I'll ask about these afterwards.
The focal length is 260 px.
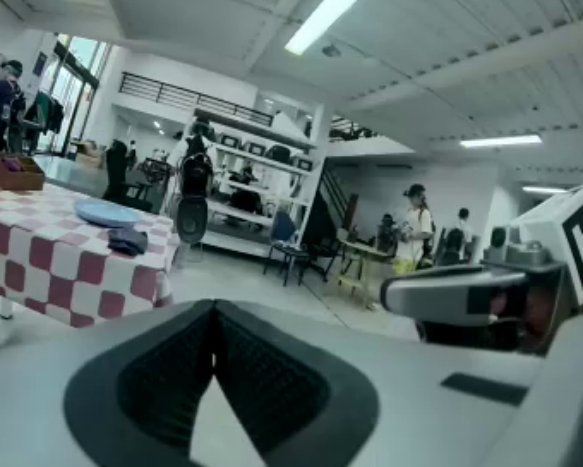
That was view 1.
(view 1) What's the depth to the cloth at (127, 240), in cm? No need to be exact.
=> Approx. 57 cm.
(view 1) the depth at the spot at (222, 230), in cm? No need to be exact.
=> Approx. 375 cm.
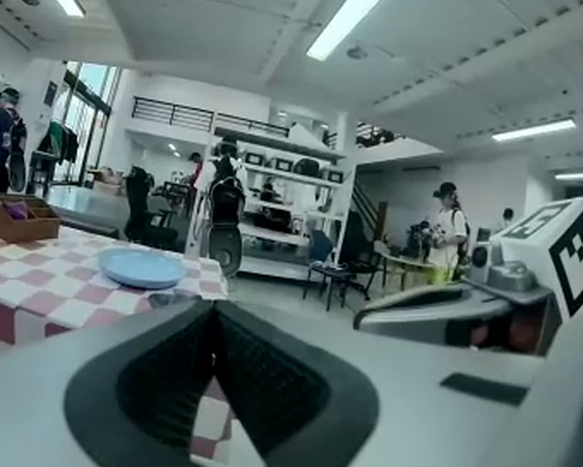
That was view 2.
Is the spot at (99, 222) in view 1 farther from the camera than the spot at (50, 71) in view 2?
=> No.
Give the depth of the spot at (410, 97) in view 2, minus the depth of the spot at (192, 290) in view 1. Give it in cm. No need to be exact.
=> 107 cm.
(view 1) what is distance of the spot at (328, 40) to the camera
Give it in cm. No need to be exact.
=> Approx. 252 cm.
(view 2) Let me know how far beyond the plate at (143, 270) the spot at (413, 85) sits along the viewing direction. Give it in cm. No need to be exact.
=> Approx. 254 cm.
